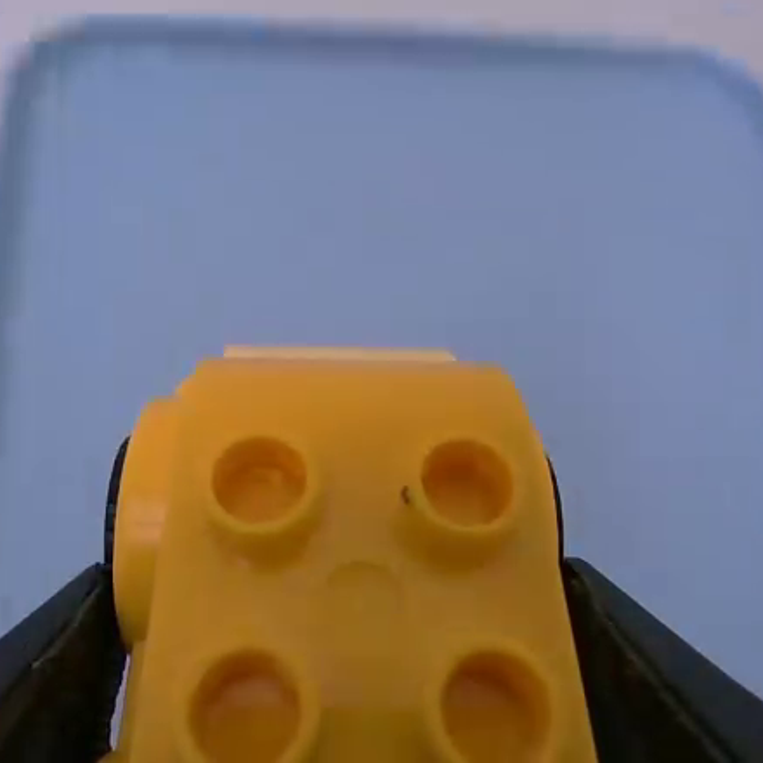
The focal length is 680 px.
gripper tip distance to the tray at 371,208 (centimeters): 14.6
L/R offset to the taxi at 359,540 (centimeters; count right as positive): 0.2
the taxi at 359,540 above/below tool axis (wrist cam) (centimeters; count up as positive): 2.5
